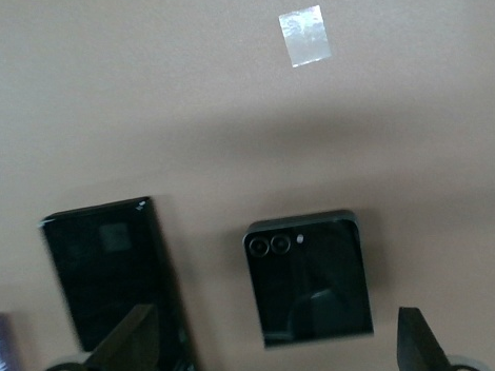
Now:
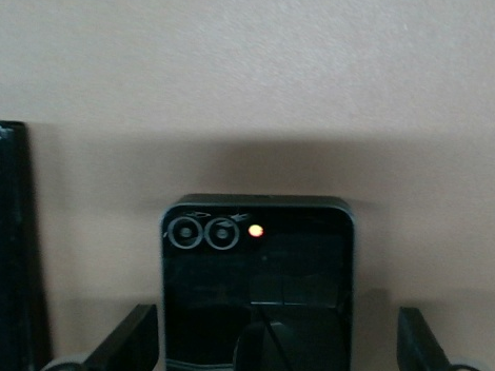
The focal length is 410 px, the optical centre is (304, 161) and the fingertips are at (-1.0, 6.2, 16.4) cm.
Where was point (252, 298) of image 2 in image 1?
[304, 280]
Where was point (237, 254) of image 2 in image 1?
[291, 256]
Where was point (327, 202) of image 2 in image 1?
[340, 213]
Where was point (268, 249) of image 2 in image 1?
[308, 249]
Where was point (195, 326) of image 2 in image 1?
[276, 296]
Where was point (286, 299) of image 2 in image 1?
[323, 278]
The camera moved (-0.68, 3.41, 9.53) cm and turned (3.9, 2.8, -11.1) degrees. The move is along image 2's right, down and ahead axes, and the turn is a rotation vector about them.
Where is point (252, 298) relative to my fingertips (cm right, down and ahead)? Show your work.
Match in image 1: (304, 280)
Lens distortion: small
Without the rotation = (304, 280) rotated by (-3.9, -2.8, 11.1) degrees = (258, 307)
Parallax in y = 307 - 298 = 9 px, too small to triangulate
Estimated depth ≈ 14.6 cm
Right of the camera = (x - centre x) × depth / focal length = (252 - 304) × 14.6 / 410 = -1.9 cm
Down from the camera = (y - centre y) × depth / focal length = (298 - 161) × 14.6 / 410 = 4.9 cm
Offset = (right, down, depth) - fingertips = (-1.9, 4.9, 14.6) - (-1.0, 6.2, 16.4) = (-0.9, -1.3, -1.8) cm
If I closed now, would that point be between the fingertips? maybe
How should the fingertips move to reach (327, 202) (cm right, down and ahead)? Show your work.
Match in image 1: (340, 213)
Lens distortion: small
Without the rotation = (340, 213) rotated by (-3.9, -2.8, 11.1) degrees = (307, 245)
Parallax in y = 245 - 202 = 43 px
Pixels from centre = 245 - 161 = 84 px
Depth = (focal length × move down - pixels from centre × move ahead) / parallax = (410 × 3.41 - 84 × 9.53) / 43 = (1398.1 - 800.52) / 43 = 597.58 / 43 = 13.9 cm
Right of the camera = (x - centre x) × depth / focal length = (327 - 304) × 13.9 / 410 = 0.8 cm
Down from the camera = (y - centre y) × depth / focal length = (202 - 161) × 13.9 / 410 = 1.4 cm
Offset = (right, down, depth) - fingertips = (0.8, 1.4, 13.9) - (-1.0, 6.2, 16.4) = (1.8, -4.8, -2.5) cm
If I closed now, would that point be between the fingertips? no
